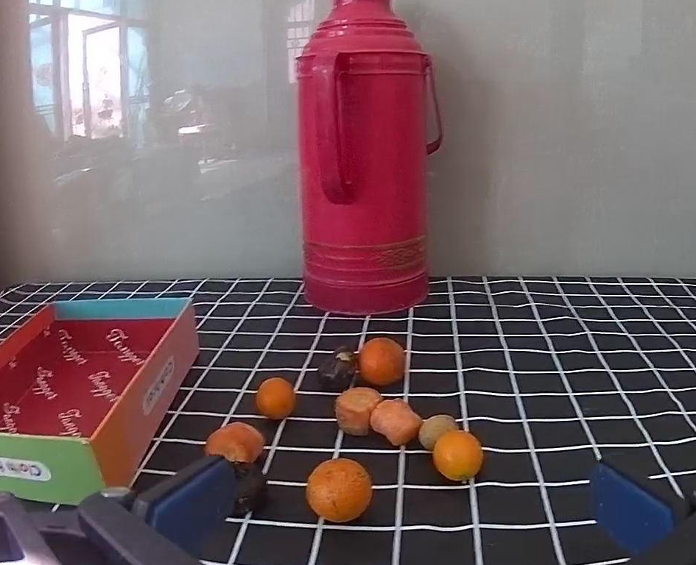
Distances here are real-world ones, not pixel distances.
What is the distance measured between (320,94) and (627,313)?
411 millimetres

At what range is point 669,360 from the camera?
0.459 meters

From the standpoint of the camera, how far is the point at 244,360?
509mm

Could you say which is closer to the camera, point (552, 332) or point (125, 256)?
point (552, 332)

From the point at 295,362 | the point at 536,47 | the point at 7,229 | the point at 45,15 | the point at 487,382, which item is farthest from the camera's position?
the point at 7,229

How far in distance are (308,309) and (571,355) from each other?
0.294m

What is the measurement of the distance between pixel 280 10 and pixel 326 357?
1.482ft

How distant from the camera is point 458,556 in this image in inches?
10.51

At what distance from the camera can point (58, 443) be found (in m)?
0.289

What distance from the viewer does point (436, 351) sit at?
0.509m

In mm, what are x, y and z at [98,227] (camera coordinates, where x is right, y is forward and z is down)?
(-376, 763, -87)

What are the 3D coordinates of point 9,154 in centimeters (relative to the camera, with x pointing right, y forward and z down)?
(-55.0, 74.5, -21.4)

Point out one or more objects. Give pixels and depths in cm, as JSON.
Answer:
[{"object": "check-clothed counter", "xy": [649, 363], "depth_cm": 45.5}]

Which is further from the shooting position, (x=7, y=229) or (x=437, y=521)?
(x=7, y=229)

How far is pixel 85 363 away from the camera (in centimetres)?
50.4

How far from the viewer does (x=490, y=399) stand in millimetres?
423

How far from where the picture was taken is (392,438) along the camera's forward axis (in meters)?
0.366

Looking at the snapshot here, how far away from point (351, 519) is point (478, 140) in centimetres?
51.3
